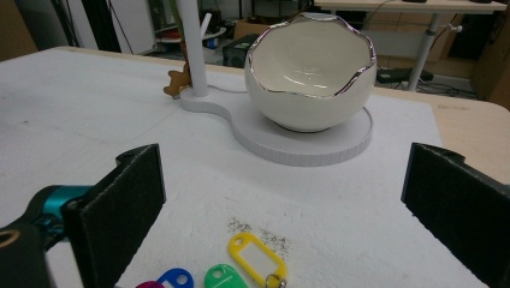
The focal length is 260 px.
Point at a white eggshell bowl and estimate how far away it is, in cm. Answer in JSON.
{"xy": [310, 67], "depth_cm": 32.4}
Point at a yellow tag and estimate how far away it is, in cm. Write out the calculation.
Position in the image: (258, 259)
Endpoints: (246, 271), (268, 249)
Size in the image = √((268 − 246)² + (271 − 249)²) = 31 px
Real size ≈ 2.1 cm
Distance = focal length × real size / size in the image = 260 × 2.1 / 31 = 17.6 cm
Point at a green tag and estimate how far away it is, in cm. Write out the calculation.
Position in the image: (221, 276)
Endpoints: (206, 276), (239, 276)
Size in the image = 239 − 206 = 33 px
Real size ≈ 2.1 cm
Distance = focal length × real size / size in the image = 260 × 2.1 / 33 = 16.5 cm
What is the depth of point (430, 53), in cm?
208.0
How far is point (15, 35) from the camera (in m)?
1.592
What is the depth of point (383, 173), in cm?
25.1
